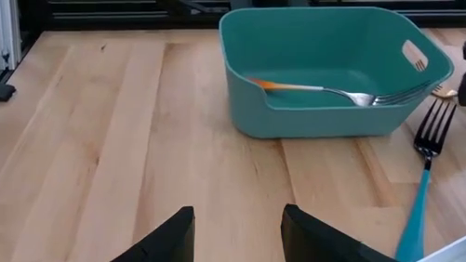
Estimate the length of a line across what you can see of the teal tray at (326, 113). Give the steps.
Physical size ≈ 20.3 cm
Opposite edges: (226, 74), (453, 69)
Apparent size = sqrt((453 - 226)^2 + (74 - 69)^2) = 227 px
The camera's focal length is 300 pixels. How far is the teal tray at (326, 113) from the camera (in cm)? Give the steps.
Depth = focal length * physical size / apparent size = 300 * 20.3 / 227 = 26.8 cm
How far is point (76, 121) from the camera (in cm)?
33.3
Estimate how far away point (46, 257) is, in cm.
23.0
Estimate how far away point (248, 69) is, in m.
0.377
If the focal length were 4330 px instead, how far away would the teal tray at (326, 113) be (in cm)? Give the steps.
Depth = focal length * physical size / apparent size = 4330 * 20.3 / 227 = 387.2 cm
